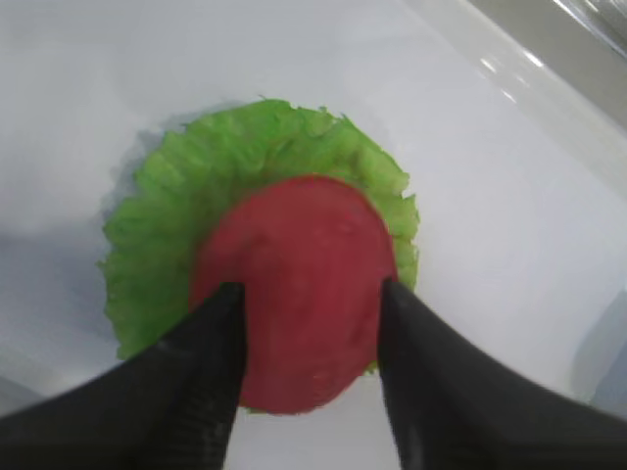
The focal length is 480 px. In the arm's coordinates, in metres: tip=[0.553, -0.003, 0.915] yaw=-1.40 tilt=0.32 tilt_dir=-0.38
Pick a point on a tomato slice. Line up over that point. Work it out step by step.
Tomato slice: pixel (295, 258)
Where the gripper would land: (310, 310)
Error right in the picture ≈ -0.004 m
Error up in the picture ≈ 0.013 m
Picture right, in the arm's axes = (cos(yaw), sin(yaw)) = (cos(-1.40), sin(-1.40)) = (0.170, -0.985)
Picture up, in the arm's axes = (-sin(yaw), cos(yaw)) = (0.985, 0.170)
Move = error right × picture right + error up × picture up = -0.004 × (0.170, -0.985) + 0.013 × (0.985, 0.170) = (0.012, 0.006) m
New position = tip + move = (0.553, -0.003) + (0.012, 0.006) = (0.565, 0.003) m
Length of the move = √(0.012² + 0.006²) = 0.013 m
Lined up to begin with (within 0.02 m)? 0.013 < 0.02, so yes
